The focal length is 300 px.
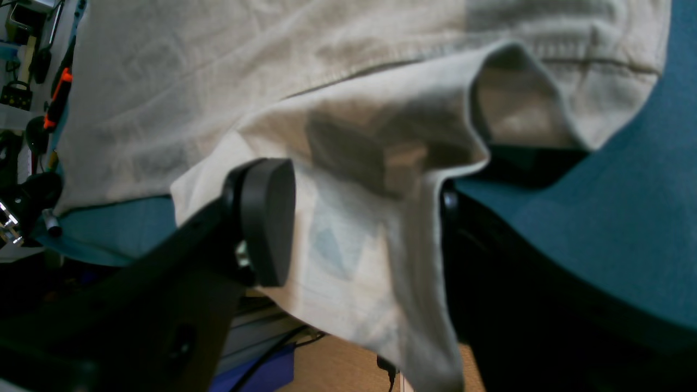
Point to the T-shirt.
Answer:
[348,135]

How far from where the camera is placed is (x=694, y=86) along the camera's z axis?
7.4 centimetres
